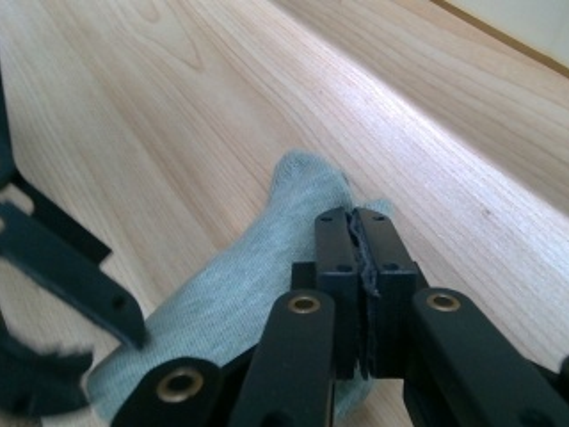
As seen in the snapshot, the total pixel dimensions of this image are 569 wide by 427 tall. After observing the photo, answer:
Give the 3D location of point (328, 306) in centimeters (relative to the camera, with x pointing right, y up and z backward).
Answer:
(0.7, -1.4, -5.9)

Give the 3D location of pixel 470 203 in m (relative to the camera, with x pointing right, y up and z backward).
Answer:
(0.062, 0.003, -0.123)

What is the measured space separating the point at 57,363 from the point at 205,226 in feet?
0.250

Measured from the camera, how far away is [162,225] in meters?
0.155

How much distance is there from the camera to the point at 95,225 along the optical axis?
16.5cm

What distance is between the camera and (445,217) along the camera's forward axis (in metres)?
0.124

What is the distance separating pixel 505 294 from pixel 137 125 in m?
0.163

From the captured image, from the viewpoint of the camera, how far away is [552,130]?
0.124 m

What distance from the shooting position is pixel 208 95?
6.88 inches

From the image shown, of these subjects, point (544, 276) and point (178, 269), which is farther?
point (178, 269)

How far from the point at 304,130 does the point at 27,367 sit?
4.49 inches

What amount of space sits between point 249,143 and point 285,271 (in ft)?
0.260

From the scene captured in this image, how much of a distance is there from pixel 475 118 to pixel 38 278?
0.451 feet

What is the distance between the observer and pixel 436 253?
0.396 feet

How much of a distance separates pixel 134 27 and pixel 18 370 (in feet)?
0.614

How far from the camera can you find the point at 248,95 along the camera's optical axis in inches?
6.62

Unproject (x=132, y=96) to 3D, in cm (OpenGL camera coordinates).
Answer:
(-7.1, 5.5, -18.8)

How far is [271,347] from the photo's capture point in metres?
0.052

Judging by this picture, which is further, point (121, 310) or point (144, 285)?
point (144, 285)

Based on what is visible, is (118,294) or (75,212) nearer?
(118,294)

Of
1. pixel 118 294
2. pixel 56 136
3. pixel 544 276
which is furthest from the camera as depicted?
pixel 56 136

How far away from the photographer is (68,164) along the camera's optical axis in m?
0.183

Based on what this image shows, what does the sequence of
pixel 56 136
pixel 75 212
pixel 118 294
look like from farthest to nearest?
pixel 56 136 → pixel 75 212 → pixel 118 294
